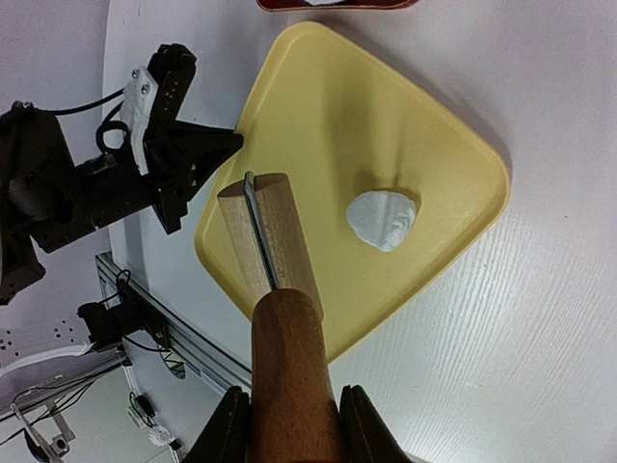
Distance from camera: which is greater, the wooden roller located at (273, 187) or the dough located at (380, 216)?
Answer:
The dough is deeper.
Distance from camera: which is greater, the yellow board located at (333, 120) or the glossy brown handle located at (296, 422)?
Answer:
The yellow board is deeper.
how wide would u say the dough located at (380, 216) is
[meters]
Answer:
Probably around 0.053 m.
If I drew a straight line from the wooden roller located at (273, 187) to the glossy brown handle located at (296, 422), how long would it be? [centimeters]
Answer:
The distance is about 11.0 cm.
